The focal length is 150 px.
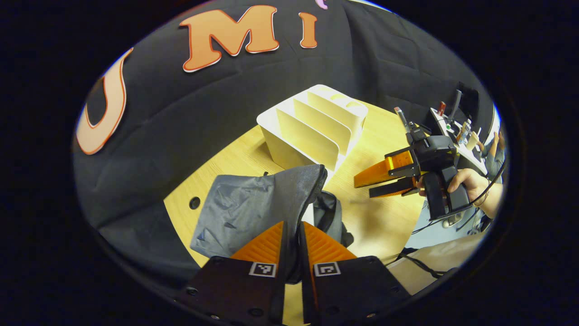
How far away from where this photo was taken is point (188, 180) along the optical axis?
510 mm

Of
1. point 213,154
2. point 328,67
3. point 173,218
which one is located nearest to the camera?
point 173,218

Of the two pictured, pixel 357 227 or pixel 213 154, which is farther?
pixel 213 154

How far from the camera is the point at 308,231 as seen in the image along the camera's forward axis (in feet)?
0.389

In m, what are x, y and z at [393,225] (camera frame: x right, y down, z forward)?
(0.322, 0.211, 0.324)

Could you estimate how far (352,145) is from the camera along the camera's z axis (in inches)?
20.32

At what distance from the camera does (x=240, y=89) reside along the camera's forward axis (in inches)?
17.69

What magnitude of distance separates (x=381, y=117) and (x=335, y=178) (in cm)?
55.7

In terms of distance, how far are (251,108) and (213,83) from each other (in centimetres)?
23.5

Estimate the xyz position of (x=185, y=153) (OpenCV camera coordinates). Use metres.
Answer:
(-0.383, -0.048, 0.437)

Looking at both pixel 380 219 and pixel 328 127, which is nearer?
pixel 380 219

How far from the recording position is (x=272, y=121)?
1.462 feet

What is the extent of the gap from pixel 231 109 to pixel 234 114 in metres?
0.032

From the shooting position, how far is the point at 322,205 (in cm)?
28.5

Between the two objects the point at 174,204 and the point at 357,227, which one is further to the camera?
the point at 174,204

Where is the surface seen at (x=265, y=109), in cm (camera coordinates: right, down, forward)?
(-11.1, -30.1, 63.8)

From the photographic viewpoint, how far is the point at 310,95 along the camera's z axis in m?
0.499

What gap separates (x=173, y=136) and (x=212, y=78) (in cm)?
24.4

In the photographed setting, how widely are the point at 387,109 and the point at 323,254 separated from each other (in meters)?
1.364

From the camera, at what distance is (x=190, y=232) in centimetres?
36.5

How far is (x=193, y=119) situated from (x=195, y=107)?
0.154 ft

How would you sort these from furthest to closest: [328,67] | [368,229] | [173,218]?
1. [328,67]
2. [173,218]
3. [368,229]
